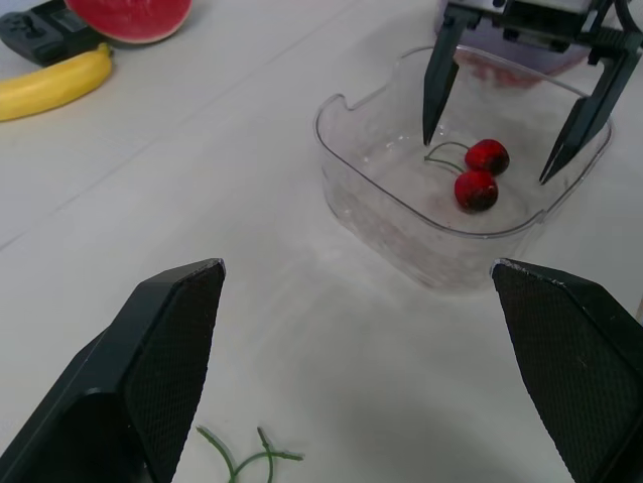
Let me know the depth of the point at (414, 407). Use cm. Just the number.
21
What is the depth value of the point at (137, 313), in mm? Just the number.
67
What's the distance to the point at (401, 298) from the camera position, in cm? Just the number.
25
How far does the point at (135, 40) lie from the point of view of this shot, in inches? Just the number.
18
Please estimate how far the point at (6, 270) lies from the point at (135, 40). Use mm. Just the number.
304
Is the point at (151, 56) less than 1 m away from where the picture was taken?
Yes
